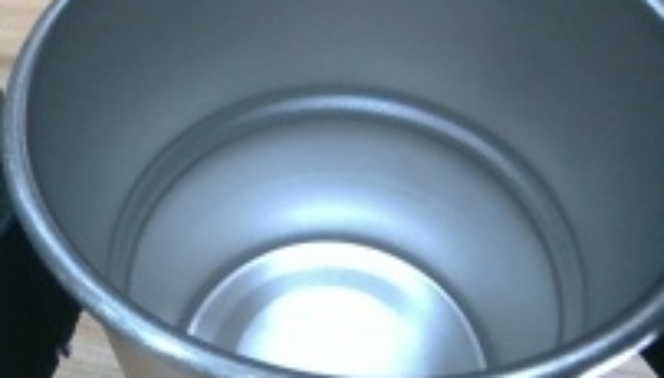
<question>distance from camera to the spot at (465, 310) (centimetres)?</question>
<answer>Roughly 12.8cm.</answer>
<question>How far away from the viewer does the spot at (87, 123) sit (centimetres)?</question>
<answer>It's about 8.9cm away.</answer>
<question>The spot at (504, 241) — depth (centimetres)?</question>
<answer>The depth is 11.8cm.</answer>
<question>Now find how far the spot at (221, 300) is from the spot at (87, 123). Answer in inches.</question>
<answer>Close to 2.0in.</answer>
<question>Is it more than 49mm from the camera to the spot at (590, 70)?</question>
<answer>Yes</answer>
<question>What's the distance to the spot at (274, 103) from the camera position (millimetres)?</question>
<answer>121mm or so.</answer>
